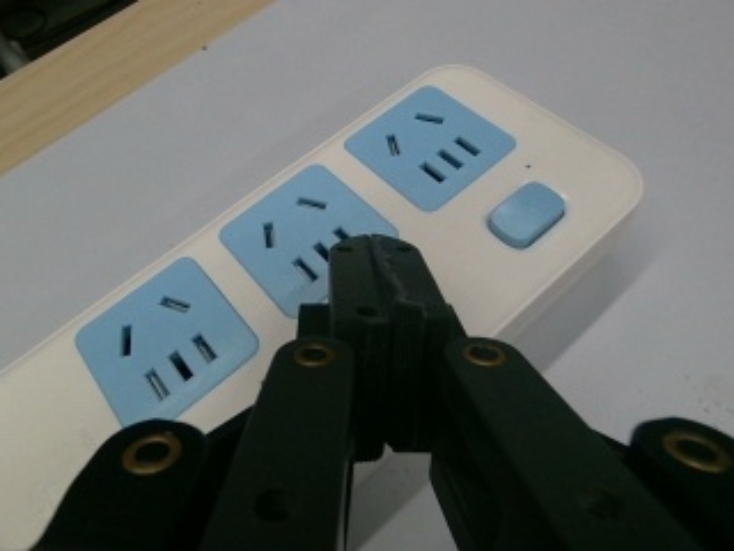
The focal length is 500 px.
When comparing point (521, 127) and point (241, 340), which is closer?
point (241, 340)

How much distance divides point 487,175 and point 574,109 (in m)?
0.073

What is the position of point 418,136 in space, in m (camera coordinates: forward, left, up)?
(0.137, -0.014, 0.038)

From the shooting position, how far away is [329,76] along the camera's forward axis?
196 mm

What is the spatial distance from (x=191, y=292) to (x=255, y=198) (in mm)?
31

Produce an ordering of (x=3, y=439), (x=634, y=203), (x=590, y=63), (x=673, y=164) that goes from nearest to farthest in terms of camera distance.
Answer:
(x=3, y=439) < (x=634, y=203) < (x=673, y=164) < (x=590, y=63)

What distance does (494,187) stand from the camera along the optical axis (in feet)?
0.417

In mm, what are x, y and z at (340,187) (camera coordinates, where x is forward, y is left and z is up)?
(130, 7, 23)

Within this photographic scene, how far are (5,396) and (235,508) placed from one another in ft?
0.301

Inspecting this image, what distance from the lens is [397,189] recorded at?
5.05 inches

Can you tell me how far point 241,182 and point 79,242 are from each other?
5.9cm

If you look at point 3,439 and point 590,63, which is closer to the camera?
point 3,439

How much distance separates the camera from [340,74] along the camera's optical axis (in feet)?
0.643

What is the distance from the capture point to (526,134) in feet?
0.442

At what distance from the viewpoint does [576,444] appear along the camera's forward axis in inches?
2.26

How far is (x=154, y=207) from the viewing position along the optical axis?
0.170 metres

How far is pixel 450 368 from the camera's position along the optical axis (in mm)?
71

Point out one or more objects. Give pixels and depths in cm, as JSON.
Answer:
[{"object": "power strip", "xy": [308, 262], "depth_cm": 11.9}]
